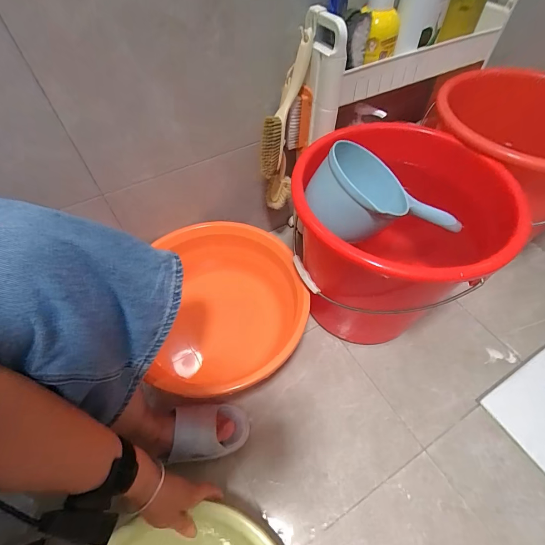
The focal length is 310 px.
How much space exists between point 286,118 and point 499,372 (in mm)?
680

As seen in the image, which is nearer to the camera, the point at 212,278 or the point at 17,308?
the point at 17,308

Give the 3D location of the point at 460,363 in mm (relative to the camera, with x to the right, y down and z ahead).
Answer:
(407, 198, 677)

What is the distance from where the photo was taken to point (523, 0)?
602 millimetres

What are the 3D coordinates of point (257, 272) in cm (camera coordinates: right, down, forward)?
(-3.7, -0.1, 75.5)

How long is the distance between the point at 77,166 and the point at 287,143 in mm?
378

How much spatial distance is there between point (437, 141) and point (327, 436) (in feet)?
1.886

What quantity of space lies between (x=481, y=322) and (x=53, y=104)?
91.4 cm

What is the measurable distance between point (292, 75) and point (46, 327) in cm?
53.1

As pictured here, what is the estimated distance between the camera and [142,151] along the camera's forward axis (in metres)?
0.539

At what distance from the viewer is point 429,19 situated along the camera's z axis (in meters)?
0.524

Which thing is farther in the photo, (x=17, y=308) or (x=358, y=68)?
(x=358, y=68)

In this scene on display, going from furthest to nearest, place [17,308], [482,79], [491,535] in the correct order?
[482,79]
[491,535]
[17,308]

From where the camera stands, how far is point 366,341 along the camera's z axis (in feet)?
2.226

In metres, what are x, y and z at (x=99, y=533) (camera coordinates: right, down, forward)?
(-0.190, 0.287, 0.343)

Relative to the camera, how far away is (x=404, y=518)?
52.0 centimetres

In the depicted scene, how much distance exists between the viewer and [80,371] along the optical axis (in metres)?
0.338

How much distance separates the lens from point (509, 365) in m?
0.673

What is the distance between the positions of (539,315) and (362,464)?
0.559m

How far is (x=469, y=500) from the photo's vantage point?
53.3 centimetres

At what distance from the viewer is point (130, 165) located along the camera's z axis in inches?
21.62

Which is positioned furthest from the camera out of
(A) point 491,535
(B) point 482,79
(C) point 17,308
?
(B) point 482,79

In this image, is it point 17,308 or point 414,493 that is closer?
point 17,308
